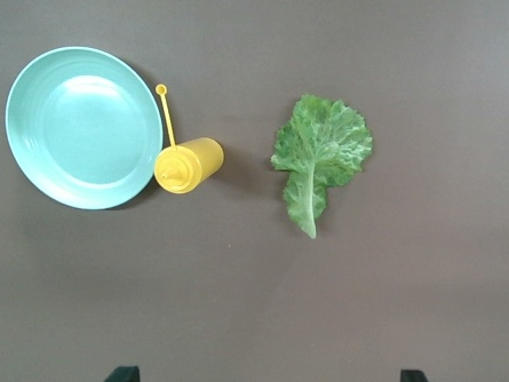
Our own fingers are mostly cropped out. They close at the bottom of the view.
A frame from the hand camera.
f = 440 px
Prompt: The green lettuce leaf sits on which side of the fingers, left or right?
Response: right

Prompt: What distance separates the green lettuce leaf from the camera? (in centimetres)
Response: 54.9

